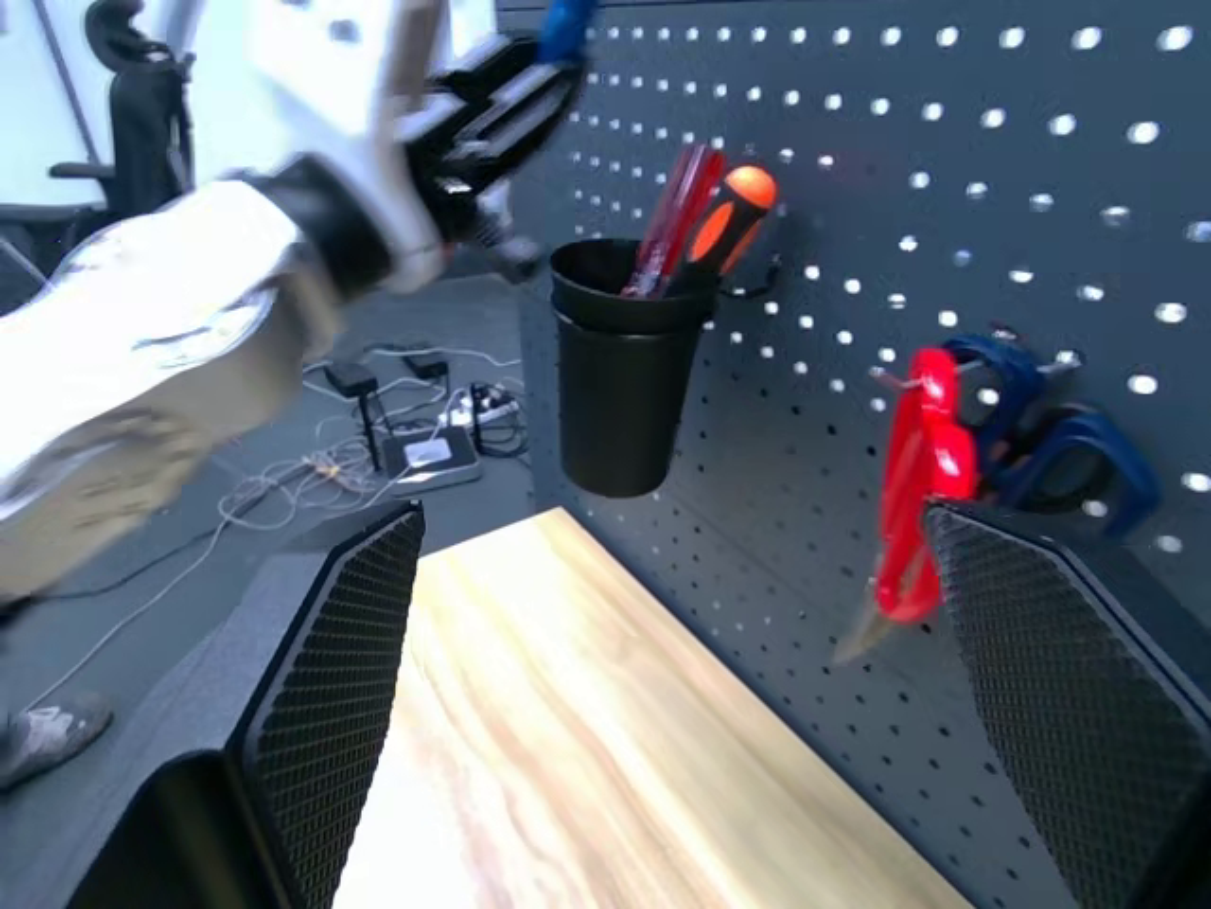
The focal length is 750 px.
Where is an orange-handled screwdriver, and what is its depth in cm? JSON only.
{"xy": [746, 197], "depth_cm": 30.8}
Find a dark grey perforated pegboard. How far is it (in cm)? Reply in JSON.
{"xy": [986, 161], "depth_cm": 25.2}
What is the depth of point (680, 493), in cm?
50.7
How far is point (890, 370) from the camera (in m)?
0.31
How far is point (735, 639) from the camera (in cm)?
50.0
